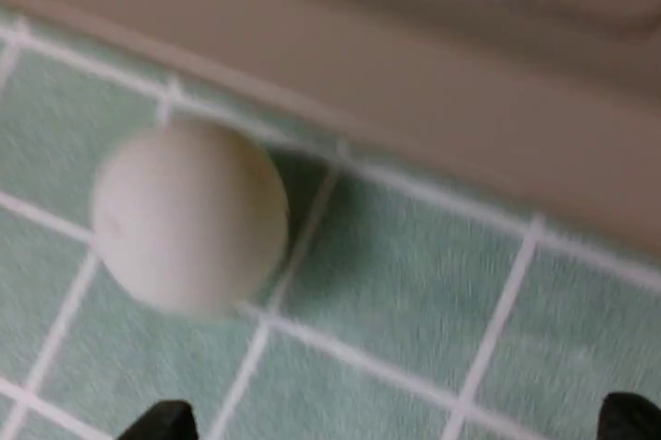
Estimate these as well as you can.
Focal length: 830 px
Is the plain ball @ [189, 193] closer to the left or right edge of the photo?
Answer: left
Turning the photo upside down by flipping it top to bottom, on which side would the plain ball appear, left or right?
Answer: left
